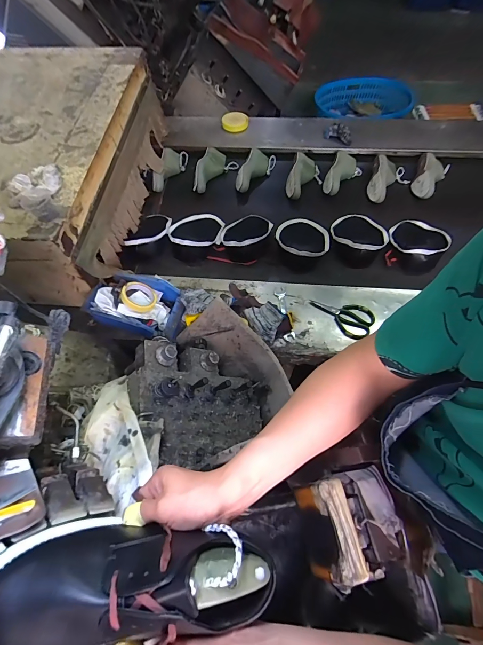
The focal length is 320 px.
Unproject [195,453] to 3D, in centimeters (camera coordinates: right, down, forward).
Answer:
(-9.6, 27.5, 66.4)

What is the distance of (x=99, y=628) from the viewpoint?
264 mm

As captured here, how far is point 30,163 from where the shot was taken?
822mm

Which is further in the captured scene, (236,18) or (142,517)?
(236,18)

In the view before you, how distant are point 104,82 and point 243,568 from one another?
1290mm

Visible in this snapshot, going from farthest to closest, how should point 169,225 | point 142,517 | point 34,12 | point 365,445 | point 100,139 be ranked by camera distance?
1. point 34,12
2. point 169,225
3. point 100,139
4. point 365,445
5. point 142,517

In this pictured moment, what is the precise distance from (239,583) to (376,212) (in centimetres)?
118.2

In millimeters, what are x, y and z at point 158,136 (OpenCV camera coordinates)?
(-332, -737, 1256)

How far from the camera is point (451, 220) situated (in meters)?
1.093

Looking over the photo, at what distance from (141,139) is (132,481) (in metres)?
1.081

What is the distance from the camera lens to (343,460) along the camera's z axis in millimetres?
442

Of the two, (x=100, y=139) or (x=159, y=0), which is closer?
(x=100, y=139)

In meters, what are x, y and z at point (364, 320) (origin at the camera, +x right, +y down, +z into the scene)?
(0.352, -0.007, 0.905)

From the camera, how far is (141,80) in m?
1.089

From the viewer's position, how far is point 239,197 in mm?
1187

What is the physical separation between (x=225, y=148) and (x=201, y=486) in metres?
1.330

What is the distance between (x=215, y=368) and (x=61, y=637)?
56.9 centimetres

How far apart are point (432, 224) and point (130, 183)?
103.8cm

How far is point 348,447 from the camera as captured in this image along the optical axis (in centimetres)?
44.3

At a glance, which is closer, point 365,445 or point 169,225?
point 365,445

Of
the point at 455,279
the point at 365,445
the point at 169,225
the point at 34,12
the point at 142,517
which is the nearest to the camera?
the point at 455,279

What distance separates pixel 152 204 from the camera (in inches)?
46.18

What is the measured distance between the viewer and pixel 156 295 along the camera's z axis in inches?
35.73
